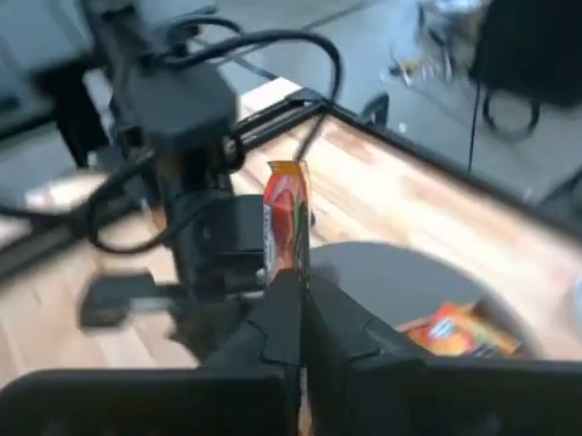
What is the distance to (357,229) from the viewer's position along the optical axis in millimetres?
593

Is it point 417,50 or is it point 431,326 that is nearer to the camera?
point 431,326

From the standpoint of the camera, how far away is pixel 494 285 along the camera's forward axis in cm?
51.8

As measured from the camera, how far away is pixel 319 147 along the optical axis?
739 millimetres

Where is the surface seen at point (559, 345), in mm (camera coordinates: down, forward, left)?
(143, 460, -299)

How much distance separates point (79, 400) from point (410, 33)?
3.576 metres

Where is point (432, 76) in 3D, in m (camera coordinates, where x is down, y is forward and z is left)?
(-0.925, 2.651, -0.919)

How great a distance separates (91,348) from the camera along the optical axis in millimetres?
470

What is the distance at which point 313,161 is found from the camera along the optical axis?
711 millimetres

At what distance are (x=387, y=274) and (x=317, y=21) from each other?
3.428 m

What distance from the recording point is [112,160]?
0.701 meters

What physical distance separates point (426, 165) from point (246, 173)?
30.8cm

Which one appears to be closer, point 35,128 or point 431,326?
point 431,326

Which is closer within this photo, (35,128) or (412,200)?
(412,200)

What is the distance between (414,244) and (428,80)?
92.74 inches

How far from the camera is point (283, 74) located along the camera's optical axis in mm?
2813

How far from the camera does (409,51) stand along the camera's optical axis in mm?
2925

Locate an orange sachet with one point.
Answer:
(285, 224)
